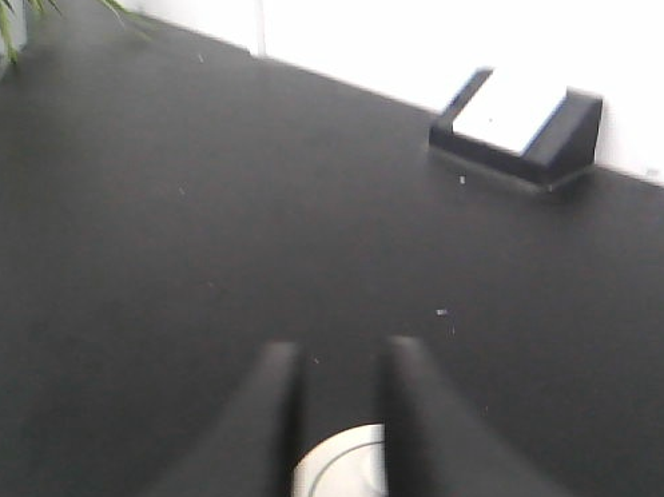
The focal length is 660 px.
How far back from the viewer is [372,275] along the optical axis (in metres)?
0.510

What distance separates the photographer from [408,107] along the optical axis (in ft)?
2.678

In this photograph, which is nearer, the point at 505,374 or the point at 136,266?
the point at 505,374

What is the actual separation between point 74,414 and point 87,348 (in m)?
0.060

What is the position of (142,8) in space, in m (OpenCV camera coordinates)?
(-0.373, -0.473, 1.283)

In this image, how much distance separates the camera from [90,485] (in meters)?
0.353

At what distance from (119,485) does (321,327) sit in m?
0.163

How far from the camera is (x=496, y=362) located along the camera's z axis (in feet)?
1.393

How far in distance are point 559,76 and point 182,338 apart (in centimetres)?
46.2

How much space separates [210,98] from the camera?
861 mm

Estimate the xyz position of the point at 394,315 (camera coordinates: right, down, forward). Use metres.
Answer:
(0.045, 0.048, 0.466)

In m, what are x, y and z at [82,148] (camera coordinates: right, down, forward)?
(-0.278, -0.111, 0.732)

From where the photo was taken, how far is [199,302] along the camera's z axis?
485 millimetres

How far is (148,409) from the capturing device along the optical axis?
0.398 meters

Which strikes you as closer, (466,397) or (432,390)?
(432,390)

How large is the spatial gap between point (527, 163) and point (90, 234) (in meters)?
0.406

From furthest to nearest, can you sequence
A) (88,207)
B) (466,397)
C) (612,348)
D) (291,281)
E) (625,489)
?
(88,207) > (291,281) > (612,348) > (466,397) > (625,489)

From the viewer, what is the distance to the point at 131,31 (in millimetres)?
1159

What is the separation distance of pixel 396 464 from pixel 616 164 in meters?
0.634

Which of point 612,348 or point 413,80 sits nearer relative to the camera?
point 612,348

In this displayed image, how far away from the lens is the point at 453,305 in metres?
0.476

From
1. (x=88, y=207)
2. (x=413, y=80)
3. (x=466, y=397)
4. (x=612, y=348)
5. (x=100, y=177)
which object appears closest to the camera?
(x=466, y=397)

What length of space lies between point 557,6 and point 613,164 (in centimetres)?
16.7
